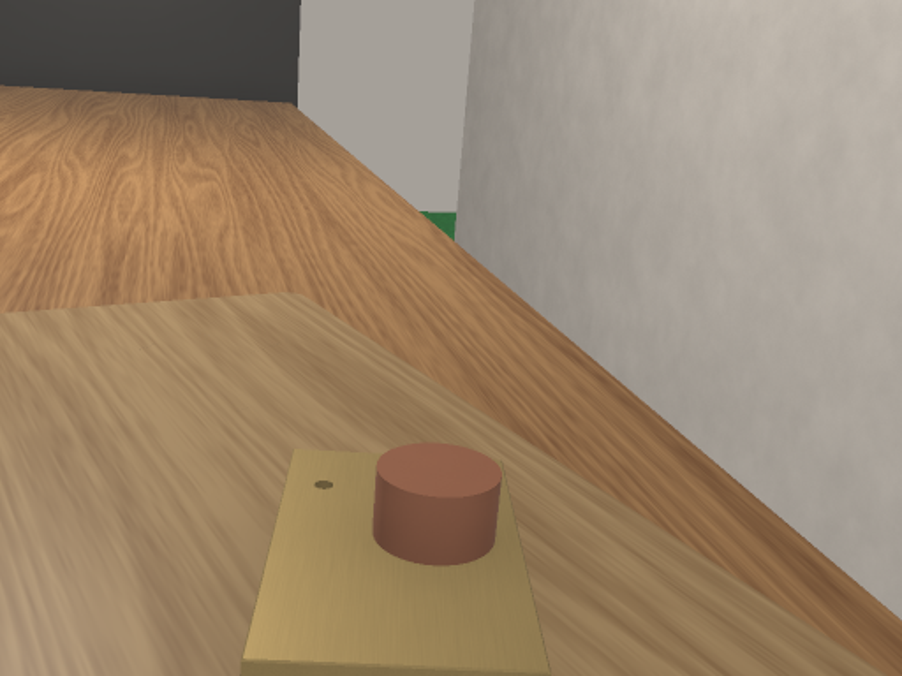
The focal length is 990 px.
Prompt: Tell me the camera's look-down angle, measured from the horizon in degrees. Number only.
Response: 18

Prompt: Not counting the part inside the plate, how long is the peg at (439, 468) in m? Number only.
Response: 0.021

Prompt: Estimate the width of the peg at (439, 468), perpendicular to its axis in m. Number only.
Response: 0.036

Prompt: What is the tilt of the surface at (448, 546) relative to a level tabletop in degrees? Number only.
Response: 90

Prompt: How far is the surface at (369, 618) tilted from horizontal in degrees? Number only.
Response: 0

